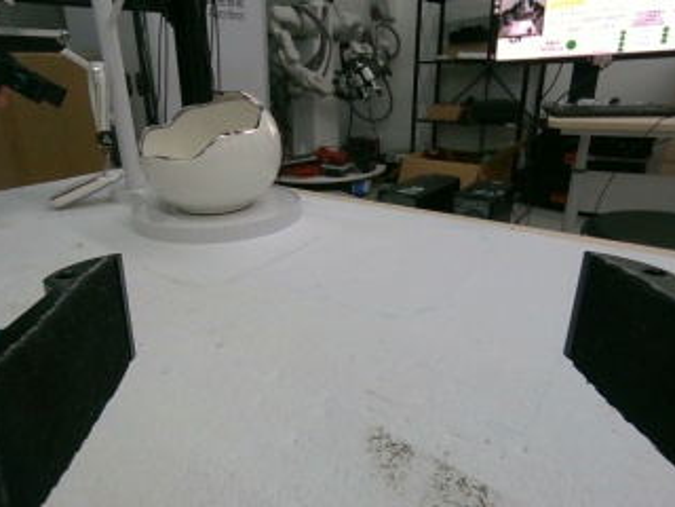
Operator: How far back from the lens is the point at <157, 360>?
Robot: around 22.7 centimeters
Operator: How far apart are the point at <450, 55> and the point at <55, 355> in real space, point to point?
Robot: around 325.2 centimeters
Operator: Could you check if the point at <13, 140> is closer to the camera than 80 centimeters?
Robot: no
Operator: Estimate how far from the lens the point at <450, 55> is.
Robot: around 296.3 centimeters
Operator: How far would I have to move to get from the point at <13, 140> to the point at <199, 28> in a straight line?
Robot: around 97.7 centimeters
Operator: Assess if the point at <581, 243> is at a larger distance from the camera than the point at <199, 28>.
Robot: no
